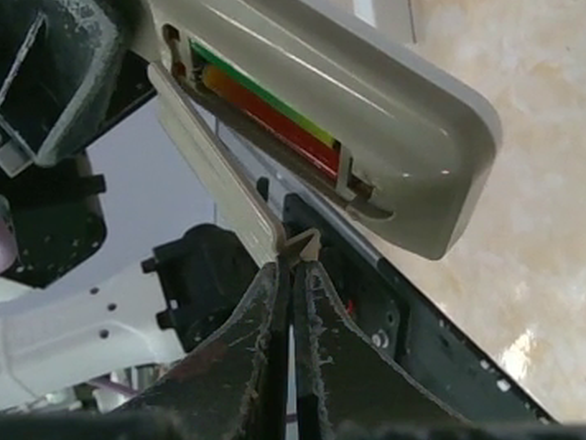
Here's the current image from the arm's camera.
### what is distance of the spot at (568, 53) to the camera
Approx. 33.6 centimetres.

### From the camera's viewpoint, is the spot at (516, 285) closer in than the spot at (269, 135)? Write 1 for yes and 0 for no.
0

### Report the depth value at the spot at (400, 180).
Approx. 14.4 centimetres.

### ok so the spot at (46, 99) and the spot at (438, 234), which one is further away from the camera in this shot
The spot at (46, 99).

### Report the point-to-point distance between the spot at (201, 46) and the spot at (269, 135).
Approx. 2.5 centimetres.

